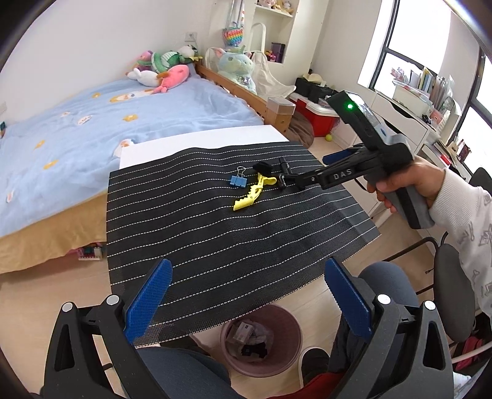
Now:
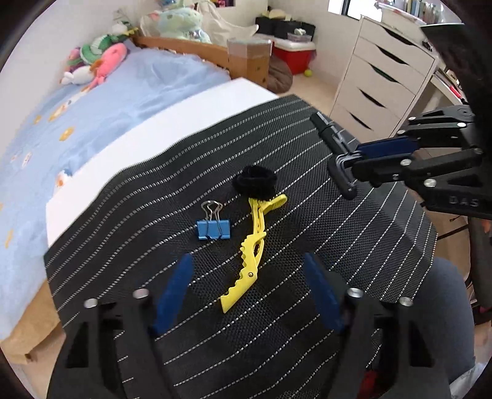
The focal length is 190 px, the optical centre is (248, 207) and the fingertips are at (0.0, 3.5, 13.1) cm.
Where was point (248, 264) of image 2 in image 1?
[251, 194]
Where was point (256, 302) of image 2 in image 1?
[251, 214]
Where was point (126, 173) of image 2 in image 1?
[195, 149]
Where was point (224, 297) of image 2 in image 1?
[237, 201]
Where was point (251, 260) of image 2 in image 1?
[253, 193]
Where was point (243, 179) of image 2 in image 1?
[257, 164]
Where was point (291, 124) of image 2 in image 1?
[291, 155]
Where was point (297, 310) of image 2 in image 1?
[273, 224]
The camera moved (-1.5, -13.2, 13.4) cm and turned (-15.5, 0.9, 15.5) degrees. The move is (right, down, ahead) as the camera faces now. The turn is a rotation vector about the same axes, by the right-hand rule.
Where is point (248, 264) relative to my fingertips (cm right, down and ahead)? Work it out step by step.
Same point in image 1: (251, 194)
Lens distortion: small
Without the rotation = (251, 194) rotated by (15.5, -0.9, -15.5) degrees = (237, 141)
Disparity in y = 141 − 264 = -123 px
Pixels from centre = 141 − 207 = -66 px
Depth = (focal length × move down − pixels from centre × move ahead) ÷ disparity = (190 × (-13.2) − (-66) × 13.4) ÷ (-123) = (-2508 − (-884.4)) ÷ (-123) = -1623.6 ÷ (-123) = 13.2 cm
Right of the camera = (x − centre x) × depth ÷ focal length = (248 − 248) × 13.2 ÷ 190 = 0.0 cm
Down from the camera = (y − centre y) × depth ÷ focal length = (264 − 207) × 13.2 ÷ 190 = 4.0 cm
Offset = (right, down, depth) − fingertips = (0.0, 4.0, 13.2) − (0.0, 3.5, 13.1) = (0.0, 0.5, 0.1) cm
Between the fingers? yes
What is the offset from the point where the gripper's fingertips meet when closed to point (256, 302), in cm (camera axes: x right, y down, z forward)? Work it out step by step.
Same point in image 1: (251, 214)
Lens distortion: small
Without the rotation = (251, 214) rotated by (15.5, -0.9, -15.5) degrees = (243, 162)
Disparity in y = 162 − 302 = -140 px
Pixels from centre = 162 − 207 = -45 px
Depth = (focal length × move down − pixels from centre × move ahead) ÷ disparity = (190 × (-13.2) − (-45) × 13.4) ÷ (-140) = (-2508 − (-603)) ÷ (-140) = -1905 ÷ (-140) = 13.6 cm
Right of the camera ≈ 0.7 cm
Down from the camera ≈ 7.4 cm
Offset = (right, down, depth) − fingertips = (0.7, 7.4, 13.6) − (0.0, 3.5, 13.1) = (0.7, 3.9, 0.5) cm
Between the fingers? no
